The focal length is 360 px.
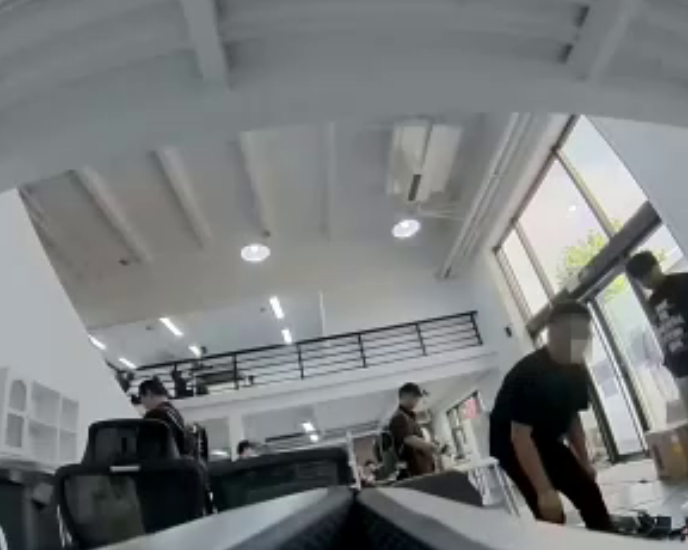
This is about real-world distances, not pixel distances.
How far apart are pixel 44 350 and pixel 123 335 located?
4184 millimetres

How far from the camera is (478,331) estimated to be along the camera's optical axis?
24.024ft

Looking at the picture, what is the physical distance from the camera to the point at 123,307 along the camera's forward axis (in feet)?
20.803

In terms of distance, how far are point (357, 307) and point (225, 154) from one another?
3.806 m

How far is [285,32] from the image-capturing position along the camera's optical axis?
57.79 inches

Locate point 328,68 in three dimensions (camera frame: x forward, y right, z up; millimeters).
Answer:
(1544, -74, 943)

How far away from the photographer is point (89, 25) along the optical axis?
118.1 centimetres

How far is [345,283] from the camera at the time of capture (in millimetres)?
7367

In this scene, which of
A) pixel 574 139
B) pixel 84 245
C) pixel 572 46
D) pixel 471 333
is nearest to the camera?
pixel 572 46

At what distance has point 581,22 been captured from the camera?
5.019 feet

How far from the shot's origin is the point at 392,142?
5532 millimetres

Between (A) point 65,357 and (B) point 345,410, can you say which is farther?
(B) point 345,410

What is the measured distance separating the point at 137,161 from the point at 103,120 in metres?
4.503

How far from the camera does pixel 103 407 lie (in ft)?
11.327

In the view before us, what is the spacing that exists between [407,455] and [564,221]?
176.39 inches

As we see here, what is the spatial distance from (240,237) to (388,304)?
3327 millimetres

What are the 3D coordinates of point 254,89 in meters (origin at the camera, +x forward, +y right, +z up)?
(1.487, -0.390, 0.814)

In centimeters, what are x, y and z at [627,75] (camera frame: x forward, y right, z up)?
(177.8, 174.9, 130.7)

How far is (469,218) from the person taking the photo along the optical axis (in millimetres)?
6470

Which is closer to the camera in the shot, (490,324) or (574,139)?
(574,139)

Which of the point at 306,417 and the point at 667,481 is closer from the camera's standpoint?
the point at 667,481

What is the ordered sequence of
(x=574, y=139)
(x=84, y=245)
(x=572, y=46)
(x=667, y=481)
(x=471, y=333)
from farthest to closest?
(x=471, y=333) > (x=84, y=245) > (x=574, y=139) > (x=667, y=481) > (x=572, y=46)

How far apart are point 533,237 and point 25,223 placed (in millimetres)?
7134
